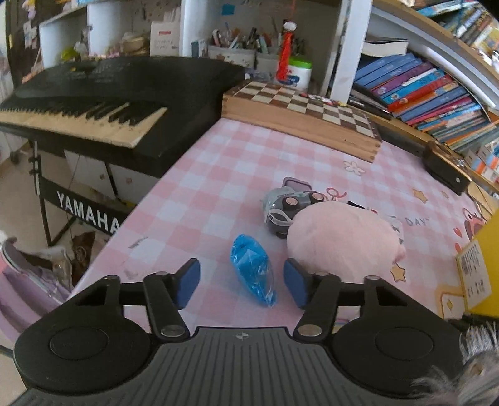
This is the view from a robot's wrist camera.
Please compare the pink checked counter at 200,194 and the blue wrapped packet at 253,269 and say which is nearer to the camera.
The blue wrapped packet is the nearer one.

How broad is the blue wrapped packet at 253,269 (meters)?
I'd say 0.025 meters.

